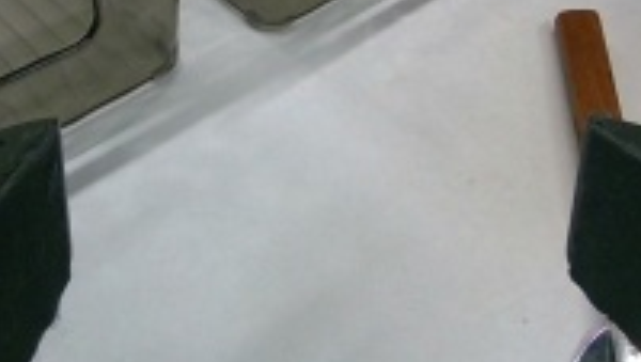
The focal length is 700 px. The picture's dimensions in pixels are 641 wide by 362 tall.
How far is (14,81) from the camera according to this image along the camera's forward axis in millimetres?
185

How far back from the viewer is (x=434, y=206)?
218 mm

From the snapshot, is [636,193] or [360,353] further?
[360,353]

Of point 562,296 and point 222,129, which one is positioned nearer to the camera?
point 562,296

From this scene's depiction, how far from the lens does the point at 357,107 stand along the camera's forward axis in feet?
0.79

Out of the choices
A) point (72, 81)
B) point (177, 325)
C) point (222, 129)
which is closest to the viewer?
point (177, 325)

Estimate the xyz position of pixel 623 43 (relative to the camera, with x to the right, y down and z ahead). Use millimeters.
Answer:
(121, -56, 284)

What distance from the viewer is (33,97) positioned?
0.20 metres

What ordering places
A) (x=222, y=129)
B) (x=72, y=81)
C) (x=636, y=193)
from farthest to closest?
1. (x=222, y=129)
2. (x=72, y=81)
3. (x=636, y=193)

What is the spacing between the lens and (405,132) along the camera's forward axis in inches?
9.28

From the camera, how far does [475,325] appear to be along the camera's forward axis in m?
0.19

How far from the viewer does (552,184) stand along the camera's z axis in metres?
0.23

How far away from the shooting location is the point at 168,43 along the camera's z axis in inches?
8.89

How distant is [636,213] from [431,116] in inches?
6.21

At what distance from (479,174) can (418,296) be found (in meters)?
0.05

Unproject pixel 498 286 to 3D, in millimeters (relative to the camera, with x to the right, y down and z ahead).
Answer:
(49, 29, 203)

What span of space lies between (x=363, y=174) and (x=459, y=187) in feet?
0.10

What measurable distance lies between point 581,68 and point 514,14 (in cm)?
4.6

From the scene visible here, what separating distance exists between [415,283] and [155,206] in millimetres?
77

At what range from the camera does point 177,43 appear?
248mm

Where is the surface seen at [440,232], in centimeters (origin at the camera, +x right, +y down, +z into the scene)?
(3.5, 1.5, 21.2)

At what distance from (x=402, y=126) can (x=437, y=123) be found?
0.042ft

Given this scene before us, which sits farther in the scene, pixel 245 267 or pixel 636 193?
pixel 245 267
